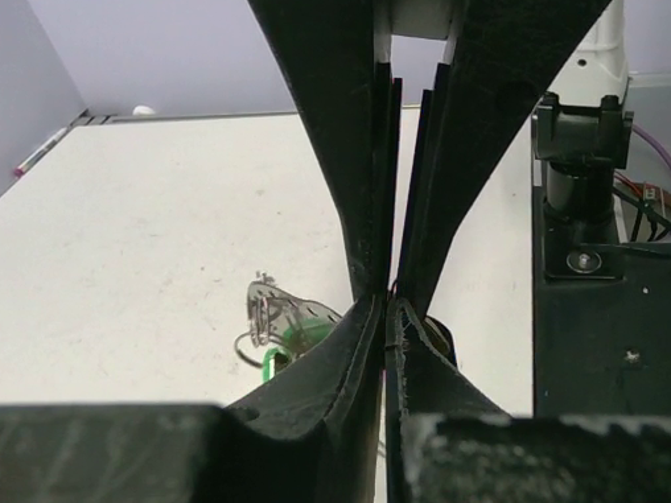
farther of the surface at (321, 8) and the surface at (362, 167): surface at (362, 167)
the surface at (7, 350) distance from viewpoint (metres): 0.595
the table seen at (111, 250) depth value (metres): 0.683
sensor-to-surface at (145, 218) distance (metres): 0.718
the surface at (291, 226) camera depth (metres): 0.644
deeper object, the surface at (601, 185) vs the surface at (234, 259): surface at (234, 259)
